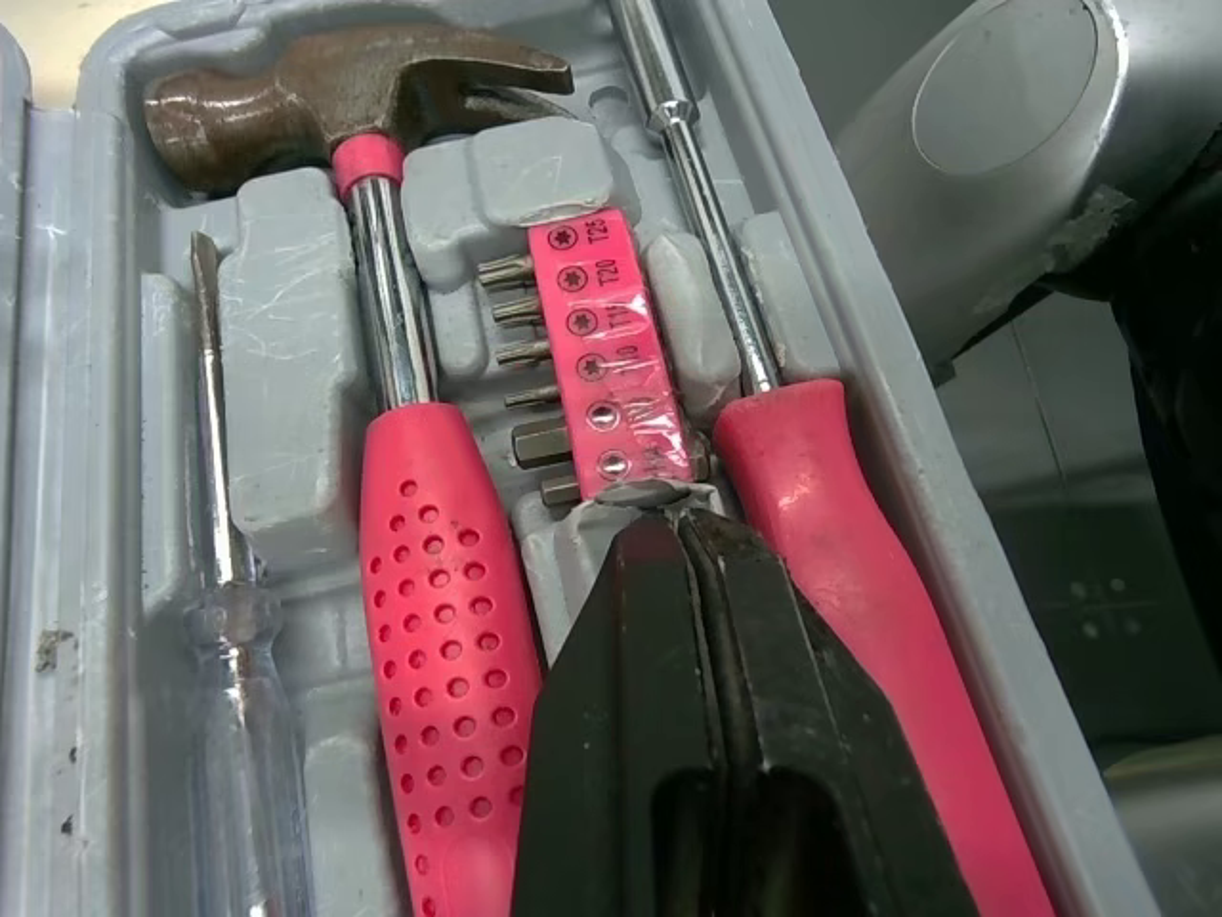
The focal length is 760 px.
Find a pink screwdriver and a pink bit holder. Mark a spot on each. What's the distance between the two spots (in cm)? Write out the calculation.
Pink screwdriver: at (860, 554), depth ~ 9.1 cm
Pink bit holder: at (592, 354), depth ~ 10.3 cm
Difference in the image plane ~ 4.2 cm
Depth difference = 10.3 - 9.1 = 1.2 cm
Straight-line distance = sqrt(difference in the image plane**2 + depth difference**2) = sqrt(4.2**2 + 1.2**2) = 4.4 cm
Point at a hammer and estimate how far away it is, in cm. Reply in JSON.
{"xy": [363, 115], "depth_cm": 11.7}
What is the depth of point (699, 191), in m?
0.112
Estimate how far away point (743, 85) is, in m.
0.113
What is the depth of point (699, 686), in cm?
6.3
